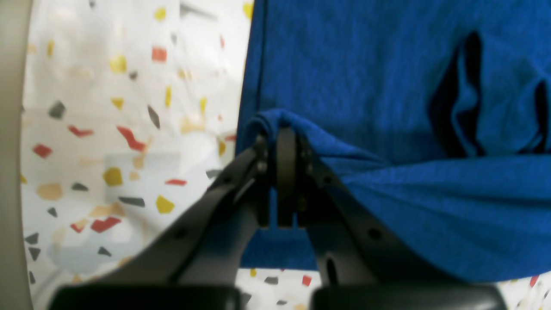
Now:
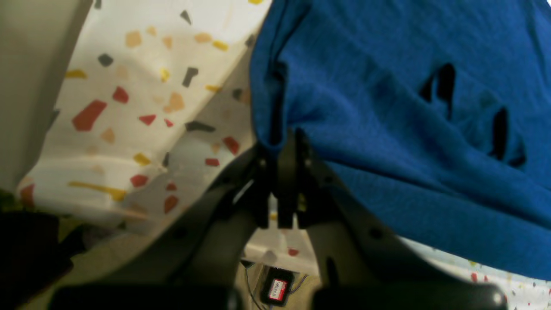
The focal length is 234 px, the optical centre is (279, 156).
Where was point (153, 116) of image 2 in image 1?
out of view
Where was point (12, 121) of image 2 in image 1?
out of view
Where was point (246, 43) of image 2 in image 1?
hidden
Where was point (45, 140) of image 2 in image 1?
out of view
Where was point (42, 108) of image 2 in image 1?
out of view
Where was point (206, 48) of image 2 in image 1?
hidden
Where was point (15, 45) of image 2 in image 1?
out of view
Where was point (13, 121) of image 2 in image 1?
out of view
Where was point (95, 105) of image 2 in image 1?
out of view
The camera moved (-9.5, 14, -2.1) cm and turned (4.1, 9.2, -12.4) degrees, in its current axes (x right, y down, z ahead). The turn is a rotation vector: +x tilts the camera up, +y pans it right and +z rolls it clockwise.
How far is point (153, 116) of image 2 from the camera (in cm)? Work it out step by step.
Match in image 1: out of view, so can't triangulate
Depth ~ 15.5 cm
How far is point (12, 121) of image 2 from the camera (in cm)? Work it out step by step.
Match in image 1: out of view, so can't triangulate
Depth ~ 14.1 cm
